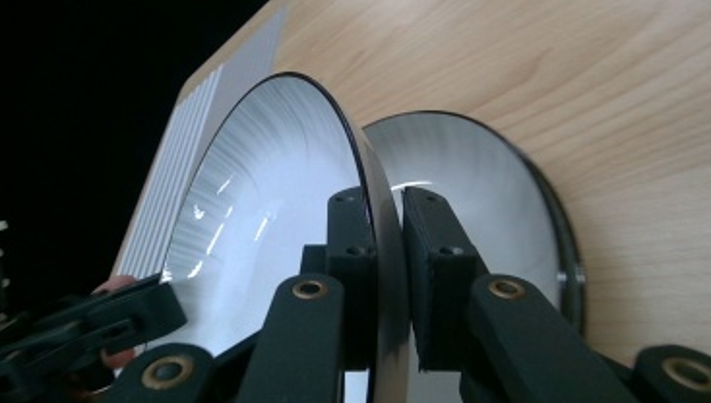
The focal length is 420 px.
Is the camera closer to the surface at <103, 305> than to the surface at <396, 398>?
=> nope
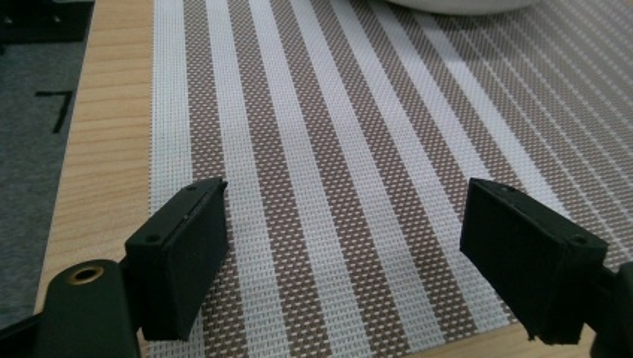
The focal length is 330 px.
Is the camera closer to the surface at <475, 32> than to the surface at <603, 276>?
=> nope
